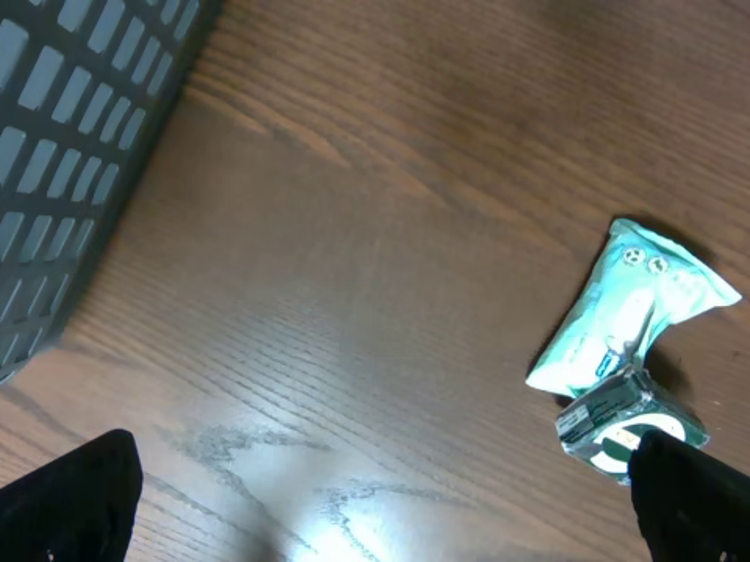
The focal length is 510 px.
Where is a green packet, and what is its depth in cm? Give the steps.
Position in the image: (628, 406)
Endpoints: (577, 458), (674, 400)
Size in pixels = sqrt((674 - 577)^2 + (458 - 400)^2) = 113 px
True size: about 6.6 cm
Depth = focal length * true size / size in pixels = 510 * 6.6 / 113 = 29.8 cm
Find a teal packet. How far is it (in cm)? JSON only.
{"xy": [652, 288], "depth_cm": 31.0}
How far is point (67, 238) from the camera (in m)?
0.283
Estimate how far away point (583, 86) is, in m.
0.336
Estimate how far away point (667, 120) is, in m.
0.335
